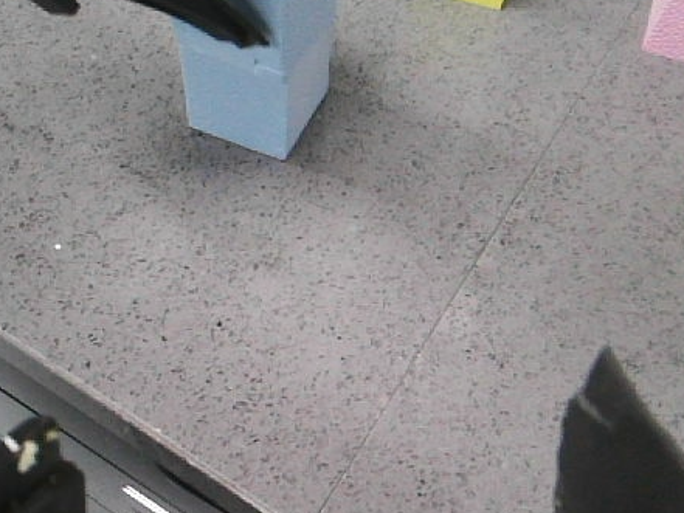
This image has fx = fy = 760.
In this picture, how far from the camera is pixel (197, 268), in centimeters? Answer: About 36.9 centimeters.
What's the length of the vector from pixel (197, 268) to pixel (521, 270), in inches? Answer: About 6.3 inches.
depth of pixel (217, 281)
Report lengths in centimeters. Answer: About 36.6 centimeters.
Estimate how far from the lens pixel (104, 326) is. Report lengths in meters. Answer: About 0.348 meters.
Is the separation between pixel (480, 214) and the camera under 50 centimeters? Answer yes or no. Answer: Yes.
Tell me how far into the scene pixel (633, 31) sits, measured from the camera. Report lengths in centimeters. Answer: About 49.4 centimeters.
